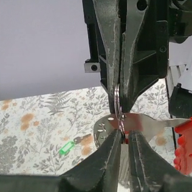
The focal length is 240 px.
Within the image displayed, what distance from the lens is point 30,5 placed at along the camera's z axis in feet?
2.508

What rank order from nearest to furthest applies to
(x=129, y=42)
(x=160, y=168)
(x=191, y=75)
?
(x=160, y=168), (x=129, y=42), (x=191, y=75)

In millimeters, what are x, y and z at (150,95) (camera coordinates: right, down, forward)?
(177, -1, 743)

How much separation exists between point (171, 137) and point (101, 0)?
1.625 ft

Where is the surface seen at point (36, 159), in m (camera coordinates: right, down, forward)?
(-0.162, 0.179, 0.678)

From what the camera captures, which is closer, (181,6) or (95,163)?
(95,163)

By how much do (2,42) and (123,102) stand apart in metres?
0.816

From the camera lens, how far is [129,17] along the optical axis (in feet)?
0.543

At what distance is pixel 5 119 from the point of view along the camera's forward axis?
2.863 ft

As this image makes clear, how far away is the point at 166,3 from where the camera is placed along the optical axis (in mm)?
200

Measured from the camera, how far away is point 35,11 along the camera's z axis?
30.54 inches

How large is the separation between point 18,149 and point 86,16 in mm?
615

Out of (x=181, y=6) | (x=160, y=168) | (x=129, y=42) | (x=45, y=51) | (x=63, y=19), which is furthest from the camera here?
(x=45, y=51)

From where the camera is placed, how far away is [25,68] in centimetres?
91.9

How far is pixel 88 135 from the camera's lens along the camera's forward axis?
69.1 centimetres

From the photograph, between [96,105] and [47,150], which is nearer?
[47,150]

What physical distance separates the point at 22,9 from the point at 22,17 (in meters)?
0.026

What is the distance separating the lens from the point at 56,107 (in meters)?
0.840

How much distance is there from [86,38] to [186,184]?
80.2 centimetres

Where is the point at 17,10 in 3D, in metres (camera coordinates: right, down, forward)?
(-0.241, -0.265, 0.783)

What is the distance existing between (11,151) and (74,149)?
0.663ft

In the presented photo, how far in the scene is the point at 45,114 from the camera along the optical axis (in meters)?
0.828

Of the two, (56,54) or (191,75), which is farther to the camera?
(56,54)
